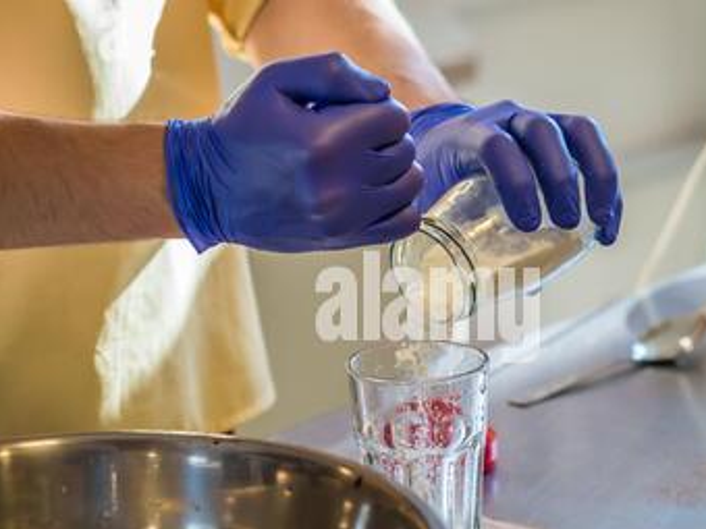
camera-to-blue nitrile glove at (297, 162) distance (meters) = 1.26
the glass jar at (480, 254) camera distance (meters) = 1.38
the glass jar at (480, 254) ↔ the clear glass tumbler at (426, 428) distance (meters) = 0.11
depth at the clear glass tumbler at (426, 428) (meters) = 1.35
point (223, 513)/point (503, 488) farther from lens = point (503, 488)
point (397, 457) distance from viewpoint (meters) = 1.36
camera-to-point (156, 179) distance (meters) = 1.29
Distance (the blue nitrile glove at (297, 162), point (503, 488)) (meters) = 0.32
